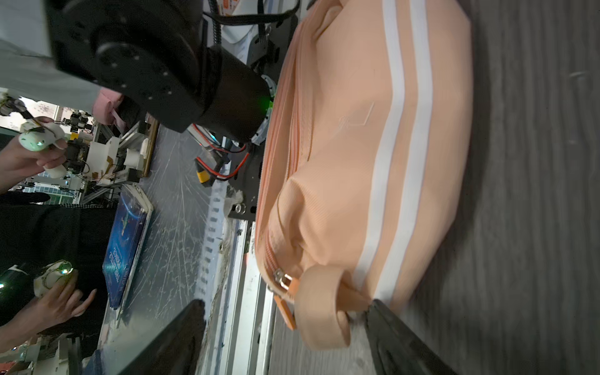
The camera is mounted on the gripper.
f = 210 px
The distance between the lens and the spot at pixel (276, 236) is 12.4cm.
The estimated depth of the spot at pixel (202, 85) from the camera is 14.6cm.
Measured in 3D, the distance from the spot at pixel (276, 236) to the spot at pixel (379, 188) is 6.2cm.
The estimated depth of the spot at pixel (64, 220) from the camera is 62.6cm.
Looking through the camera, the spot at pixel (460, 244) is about 10.2cm away.
